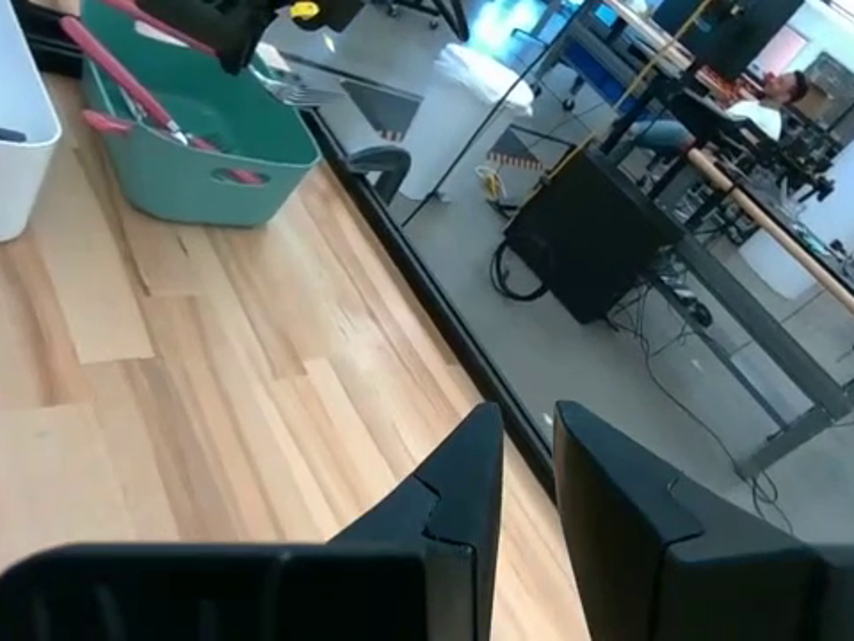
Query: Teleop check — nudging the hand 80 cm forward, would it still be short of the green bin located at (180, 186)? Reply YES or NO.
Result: NO
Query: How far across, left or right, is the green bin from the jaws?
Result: 22.8 cm left
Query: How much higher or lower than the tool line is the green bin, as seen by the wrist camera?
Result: 0.2 cm up
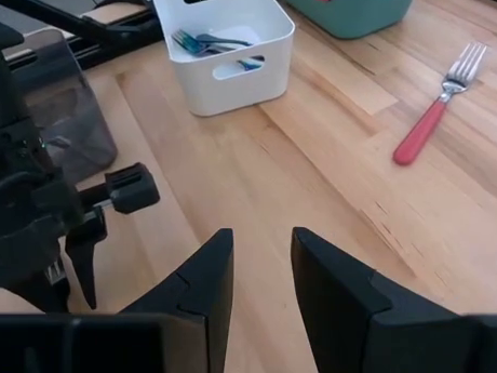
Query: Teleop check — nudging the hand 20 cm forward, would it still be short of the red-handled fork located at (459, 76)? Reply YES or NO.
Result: YES
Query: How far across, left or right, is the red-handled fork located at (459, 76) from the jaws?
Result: 24.9 cm right
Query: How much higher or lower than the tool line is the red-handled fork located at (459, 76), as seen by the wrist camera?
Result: 2.7 cm up
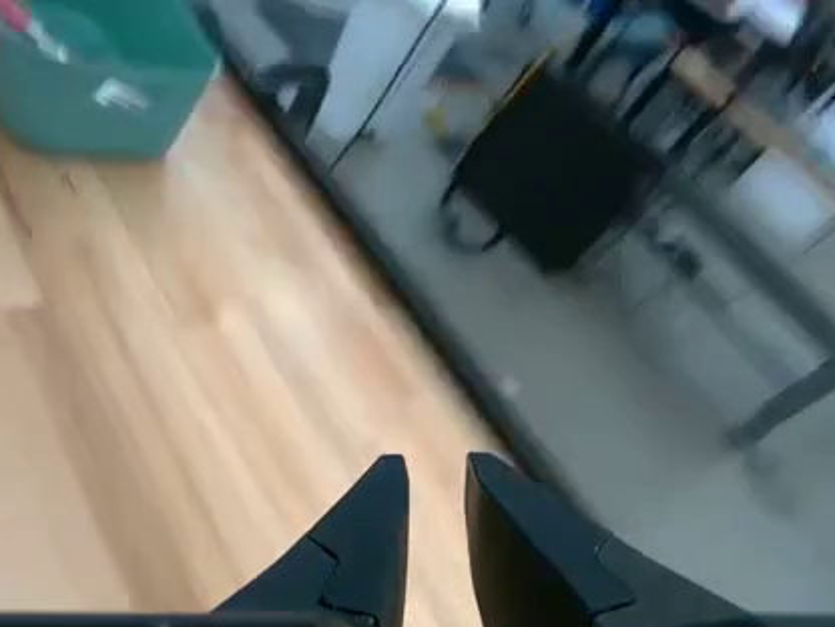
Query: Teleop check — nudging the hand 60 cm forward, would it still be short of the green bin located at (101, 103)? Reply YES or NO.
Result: NO
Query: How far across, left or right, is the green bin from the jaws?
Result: 18.9 cm left
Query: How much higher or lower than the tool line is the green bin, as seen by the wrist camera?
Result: 6.7 cm up
